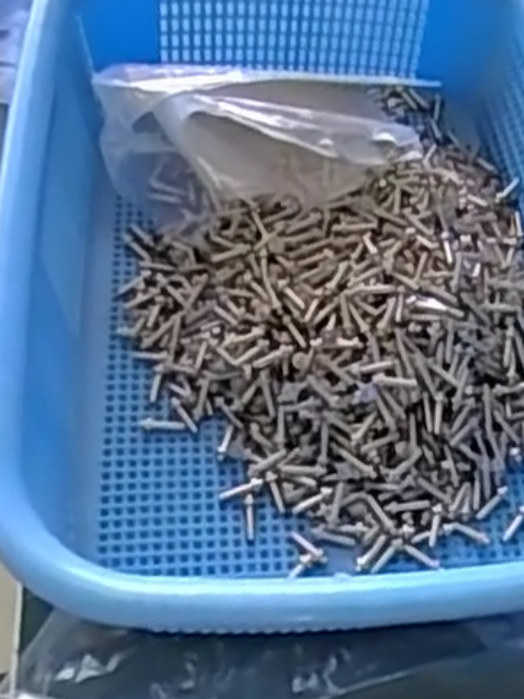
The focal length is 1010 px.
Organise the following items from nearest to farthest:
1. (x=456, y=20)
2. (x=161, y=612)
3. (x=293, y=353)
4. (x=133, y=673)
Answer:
(x=161, y=612) < (x=133, y=673) < (x=293, y=353) < (x=456, y=20)

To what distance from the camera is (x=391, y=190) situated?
15.43 inches

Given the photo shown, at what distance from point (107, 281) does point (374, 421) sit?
12.3 cm

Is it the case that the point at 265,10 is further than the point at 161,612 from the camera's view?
Yes

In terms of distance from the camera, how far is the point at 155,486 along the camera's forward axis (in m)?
0.355

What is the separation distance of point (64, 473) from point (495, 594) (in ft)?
0.475

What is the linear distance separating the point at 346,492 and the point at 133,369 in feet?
0.303

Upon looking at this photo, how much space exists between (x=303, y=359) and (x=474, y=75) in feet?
0.561

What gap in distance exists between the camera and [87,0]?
40.3 cm

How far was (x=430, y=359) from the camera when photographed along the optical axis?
1.151ft

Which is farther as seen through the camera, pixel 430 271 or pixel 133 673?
pixel 430 271

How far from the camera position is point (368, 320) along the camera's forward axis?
357mm

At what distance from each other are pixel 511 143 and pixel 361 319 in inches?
4.75

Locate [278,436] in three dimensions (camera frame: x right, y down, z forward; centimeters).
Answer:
(0.7, 3.0, 35.6)

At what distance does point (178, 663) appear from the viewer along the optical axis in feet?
1.051

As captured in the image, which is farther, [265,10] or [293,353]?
[265,10]

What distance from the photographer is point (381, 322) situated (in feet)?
1.167

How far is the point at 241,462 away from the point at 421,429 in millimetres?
63

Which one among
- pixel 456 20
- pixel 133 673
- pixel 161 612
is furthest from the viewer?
pixel 456 20

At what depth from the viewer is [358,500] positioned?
0.343 meters

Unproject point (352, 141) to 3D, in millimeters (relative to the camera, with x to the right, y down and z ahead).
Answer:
(34, -77, 366)

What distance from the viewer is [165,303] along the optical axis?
0.391 meters

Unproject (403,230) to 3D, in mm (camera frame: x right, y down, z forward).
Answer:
(53, -45, 374)
